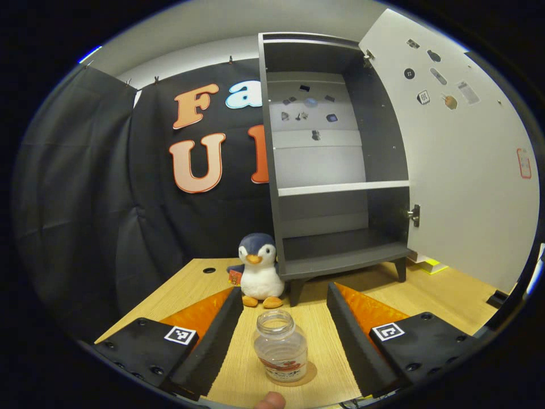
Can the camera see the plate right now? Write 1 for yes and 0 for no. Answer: 0
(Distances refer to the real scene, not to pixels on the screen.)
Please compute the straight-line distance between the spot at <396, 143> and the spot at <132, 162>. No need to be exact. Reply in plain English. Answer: Close to 120 cm.
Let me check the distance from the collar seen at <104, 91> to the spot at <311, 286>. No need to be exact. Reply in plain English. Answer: I can't spot any collar.
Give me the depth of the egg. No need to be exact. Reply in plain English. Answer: I can't spot any egg.
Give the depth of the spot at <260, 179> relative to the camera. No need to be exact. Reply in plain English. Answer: Somewhere near 84 cm.
